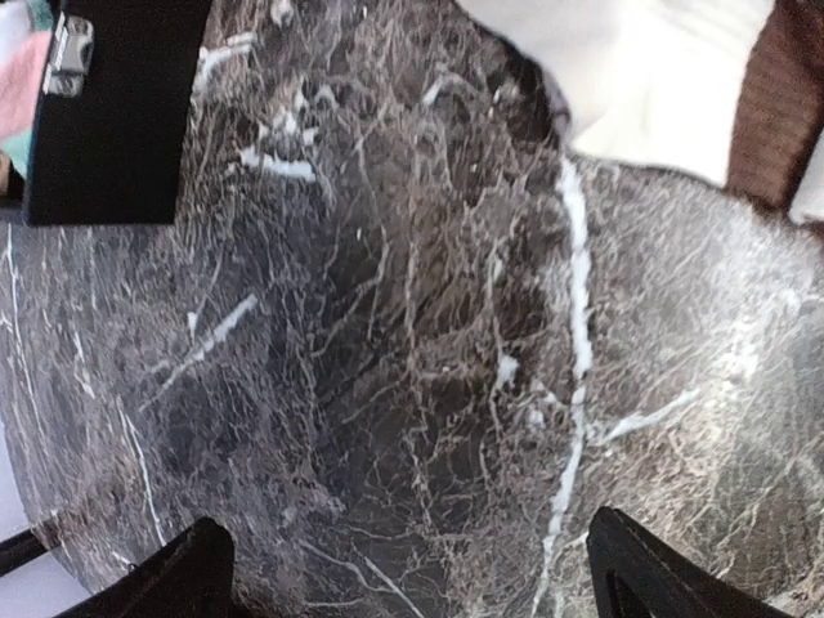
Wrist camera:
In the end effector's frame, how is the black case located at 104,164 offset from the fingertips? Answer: 12.0 centimetres to the left, 8.3 centimetres up and 8.9 centimetres forward
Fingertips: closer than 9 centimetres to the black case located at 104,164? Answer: no
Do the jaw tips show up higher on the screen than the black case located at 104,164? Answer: no
